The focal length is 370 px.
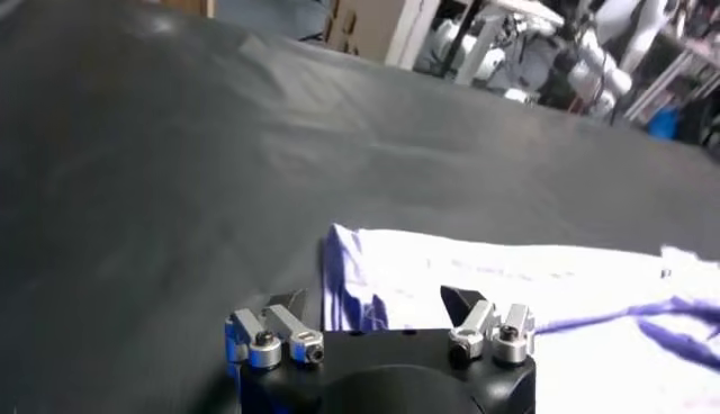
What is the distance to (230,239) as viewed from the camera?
0.266 meters

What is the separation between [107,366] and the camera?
0.623 ft

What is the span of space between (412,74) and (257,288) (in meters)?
0.437

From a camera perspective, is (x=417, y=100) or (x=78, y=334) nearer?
(x=78, y=334)

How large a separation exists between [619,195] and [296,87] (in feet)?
1.555

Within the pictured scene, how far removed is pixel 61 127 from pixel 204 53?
18.5 cm

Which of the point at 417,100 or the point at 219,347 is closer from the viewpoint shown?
the point at 219,347

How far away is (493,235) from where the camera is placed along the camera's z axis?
369 mm

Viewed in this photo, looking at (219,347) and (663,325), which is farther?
(663,325)

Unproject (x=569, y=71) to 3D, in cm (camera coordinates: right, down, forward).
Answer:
(114.7, -74.5, 200.5)

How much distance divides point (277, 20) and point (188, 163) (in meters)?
2.576

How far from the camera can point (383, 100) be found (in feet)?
1.579

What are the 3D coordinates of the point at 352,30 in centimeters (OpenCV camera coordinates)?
(-3.0, -70.1, 146.2)

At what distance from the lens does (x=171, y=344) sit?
20.6cm

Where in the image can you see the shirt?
(529,298)

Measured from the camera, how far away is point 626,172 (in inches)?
23.26

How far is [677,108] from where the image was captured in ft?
11.194

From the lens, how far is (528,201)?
17.08 inches
